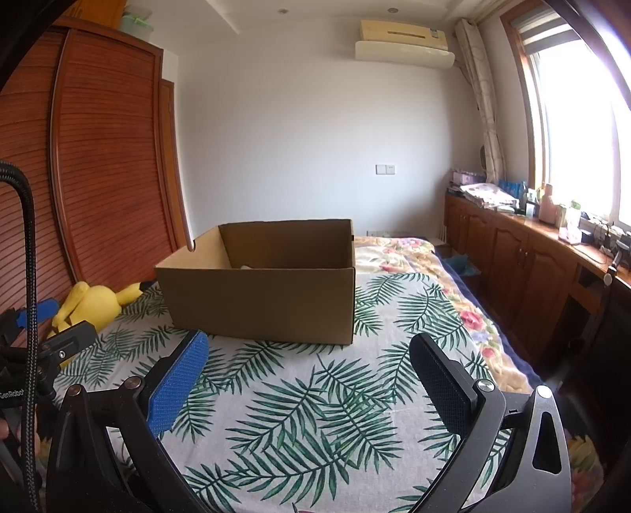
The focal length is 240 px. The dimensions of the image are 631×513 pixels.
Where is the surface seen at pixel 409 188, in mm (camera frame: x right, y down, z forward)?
(882, -637, 1944)

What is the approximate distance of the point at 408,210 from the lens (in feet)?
6.63

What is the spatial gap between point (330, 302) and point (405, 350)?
0.422 feet

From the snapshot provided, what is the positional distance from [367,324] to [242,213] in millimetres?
2038

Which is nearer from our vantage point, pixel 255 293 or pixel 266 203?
pixel 255 293

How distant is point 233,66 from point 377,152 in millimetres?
1548

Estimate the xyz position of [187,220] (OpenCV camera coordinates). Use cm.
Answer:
(-124.5, -41.5, 225.1)

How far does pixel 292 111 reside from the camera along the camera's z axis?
5.831 feet

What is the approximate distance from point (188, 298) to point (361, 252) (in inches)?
41.74

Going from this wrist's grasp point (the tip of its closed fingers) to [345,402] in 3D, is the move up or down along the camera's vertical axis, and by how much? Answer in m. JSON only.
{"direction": "down", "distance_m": 0.121}

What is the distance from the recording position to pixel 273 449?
18.5 centimetres

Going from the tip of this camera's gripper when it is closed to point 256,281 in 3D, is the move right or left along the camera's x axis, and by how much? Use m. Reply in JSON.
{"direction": "left", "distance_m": 0.066}

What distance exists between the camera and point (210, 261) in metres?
0.48

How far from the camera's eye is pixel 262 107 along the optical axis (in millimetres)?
1777

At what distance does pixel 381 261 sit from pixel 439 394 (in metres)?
1.14

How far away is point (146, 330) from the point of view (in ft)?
1.19

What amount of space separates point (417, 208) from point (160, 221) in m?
2.01

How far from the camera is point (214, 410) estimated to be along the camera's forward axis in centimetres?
22.8

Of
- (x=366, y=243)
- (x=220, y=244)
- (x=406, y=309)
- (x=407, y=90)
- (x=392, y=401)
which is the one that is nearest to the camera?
(x=392, y=401)

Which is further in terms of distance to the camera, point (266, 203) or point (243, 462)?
point (266, 203)

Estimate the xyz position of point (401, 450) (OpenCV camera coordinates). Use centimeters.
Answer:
(8.9, 18.3, 17.0)

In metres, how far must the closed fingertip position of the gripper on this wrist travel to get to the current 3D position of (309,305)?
0.17

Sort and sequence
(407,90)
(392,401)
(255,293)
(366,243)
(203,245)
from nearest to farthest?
(392,401)
(255,293)
(203,245)
(366,243)
(407,90)

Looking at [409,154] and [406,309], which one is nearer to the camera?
[406,309]

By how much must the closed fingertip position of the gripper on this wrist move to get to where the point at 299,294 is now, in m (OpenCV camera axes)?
(-0.013, 0.003, 0.166)

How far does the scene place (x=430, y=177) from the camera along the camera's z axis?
1874mm

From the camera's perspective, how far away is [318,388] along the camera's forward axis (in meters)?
0.26
